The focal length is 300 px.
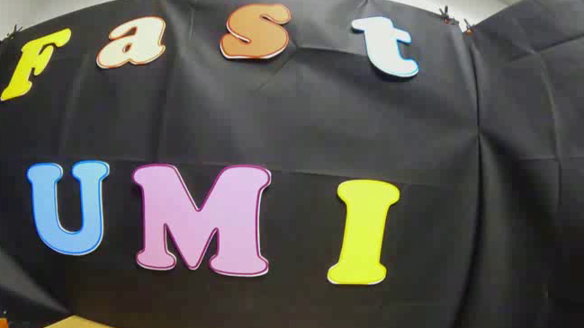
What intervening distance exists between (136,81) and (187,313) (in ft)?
2.544

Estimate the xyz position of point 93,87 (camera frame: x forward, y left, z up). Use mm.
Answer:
(712, 599, 300)

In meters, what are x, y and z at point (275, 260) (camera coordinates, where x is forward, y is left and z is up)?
(0.682, 0.040, -0.271)

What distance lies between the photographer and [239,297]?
671 mm

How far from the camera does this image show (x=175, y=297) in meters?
0.668

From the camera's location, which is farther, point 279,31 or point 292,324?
point 279,31

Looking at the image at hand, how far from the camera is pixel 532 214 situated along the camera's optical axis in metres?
0.559

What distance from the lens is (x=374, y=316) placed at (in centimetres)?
67.1

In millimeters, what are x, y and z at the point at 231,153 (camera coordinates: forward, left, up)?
(713, 150, 33)

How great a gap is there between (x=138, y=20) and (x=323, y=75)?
0.660 metres

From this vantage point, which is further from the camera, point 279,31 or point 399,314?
point 279,31

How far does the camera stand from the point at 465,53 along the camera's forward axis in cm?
81.9

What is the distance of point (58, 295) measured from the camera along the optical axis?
65.9 centimetres

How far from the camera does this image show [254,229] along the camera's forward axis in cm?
68.6

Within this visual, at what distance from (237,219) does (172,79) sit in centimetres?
47.9

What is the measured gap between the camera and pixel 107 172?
685 mm

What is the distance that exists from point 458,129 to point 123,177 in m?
0.960

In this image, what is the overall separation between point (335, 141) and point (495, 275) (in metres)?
0.627

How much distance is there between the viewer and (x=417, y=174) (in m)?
0.727

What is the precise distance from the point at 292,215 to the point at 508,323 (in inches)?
28.03
